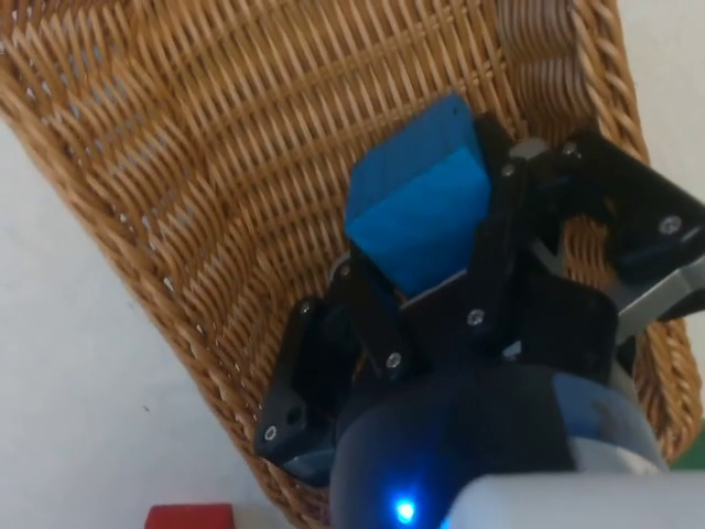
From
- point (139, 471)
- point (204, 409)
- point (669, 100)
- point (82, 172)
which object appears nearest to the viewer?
point (82, 172)

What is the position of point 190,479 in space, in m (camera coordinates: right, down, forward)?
(-0.099, 0.122, 0.405)

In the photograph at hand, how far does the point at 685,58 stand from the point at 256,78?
16.8 centimetres

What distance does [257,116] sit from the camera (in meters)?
0.27

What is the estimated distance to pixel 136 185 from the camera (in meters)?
0.25

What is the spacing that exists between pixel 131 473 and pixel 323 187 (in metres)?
0.23

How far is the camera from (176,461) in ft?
1.30

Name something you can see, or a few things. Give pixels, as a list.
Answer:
- blue cube (421, 207)

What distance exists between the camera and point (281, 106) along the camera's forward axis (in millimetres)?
264

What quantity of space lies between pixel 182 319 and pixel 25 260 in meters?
0.11

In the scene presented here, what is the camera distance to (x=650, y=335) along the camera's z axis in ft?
0.82

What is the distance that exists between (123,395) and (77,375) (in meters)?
0.03

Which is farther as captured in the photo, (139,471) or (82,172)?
(139,471)

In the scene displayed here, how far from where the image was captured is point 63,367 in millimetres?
357

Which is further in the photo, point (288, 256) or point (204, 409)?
point (204, 409)

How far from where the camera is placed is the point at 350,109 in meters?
0.26

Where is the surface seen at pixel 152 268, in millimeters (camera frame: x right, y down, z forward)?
(-76, -3, 251)

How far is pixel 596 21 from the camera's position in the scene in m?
0.20
